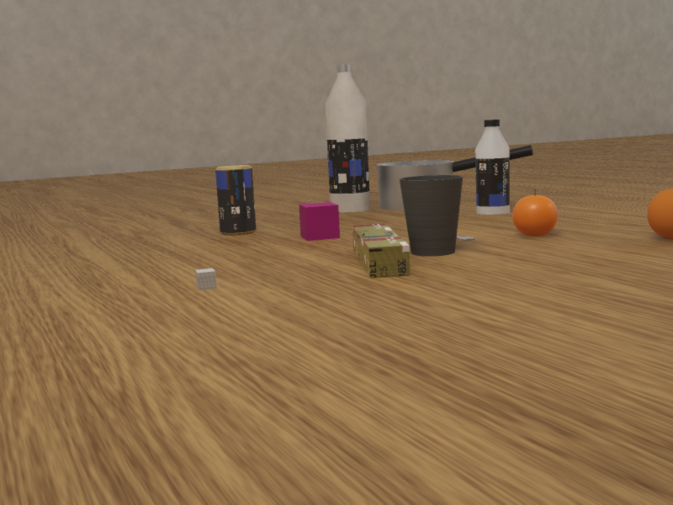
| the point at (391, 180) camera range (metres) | 1.61 |
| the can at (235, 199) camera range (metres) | 1.34 |
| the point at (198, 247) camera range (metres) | 1.23 |
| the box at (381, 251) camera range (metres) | 0.92 |
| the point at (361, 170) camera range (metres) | 1.62 |
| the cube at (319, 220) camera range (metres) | 1.25 |
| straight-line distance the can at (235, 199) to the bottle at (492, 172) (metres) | 0.50 |
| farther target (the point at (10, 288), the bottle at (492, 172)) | bottle at (492, 172) |
